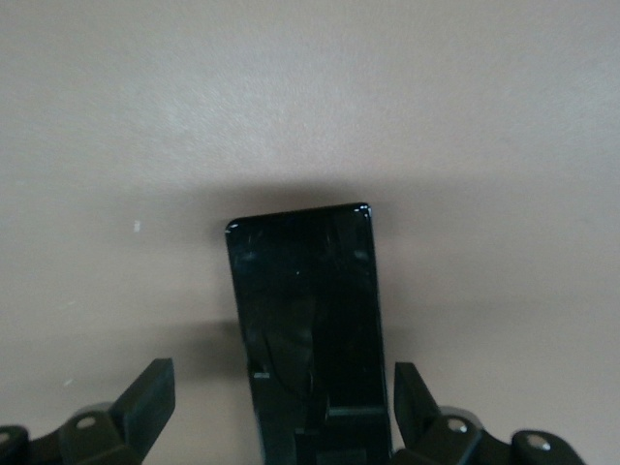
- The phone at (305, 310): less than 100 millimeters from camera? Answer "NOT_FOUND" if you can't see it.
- no
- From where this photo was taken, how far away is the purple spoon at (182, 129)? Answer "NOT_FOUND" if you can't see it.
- NOT_FOUND
